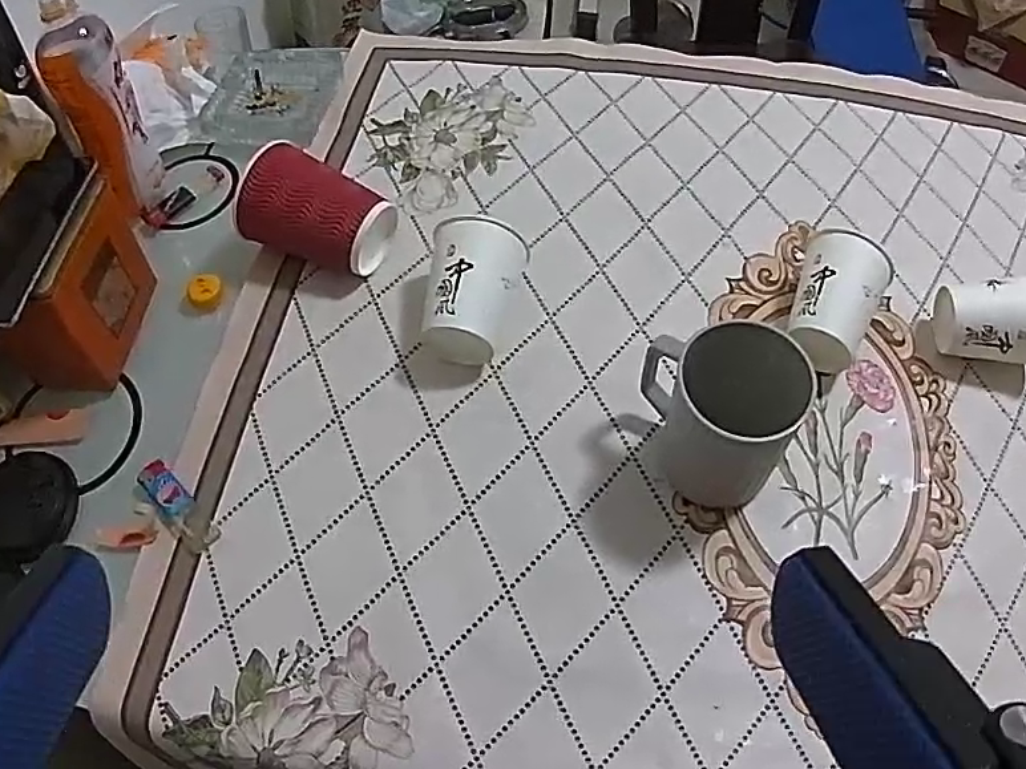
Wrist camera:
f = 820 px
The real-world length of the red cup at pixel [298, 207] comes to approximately 128 mm.
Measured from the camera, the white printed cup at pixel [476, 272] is 572 mm away.
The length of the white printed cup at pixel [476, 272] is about 106 mm.
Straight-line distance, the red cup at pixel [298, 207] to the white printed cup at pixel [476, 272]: 152 mm.
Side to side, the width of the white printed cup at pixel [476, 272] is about 57 mm.
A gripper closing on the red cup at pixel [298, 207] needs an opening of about 75 mm.
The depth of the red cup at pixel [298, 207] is 621 mm.
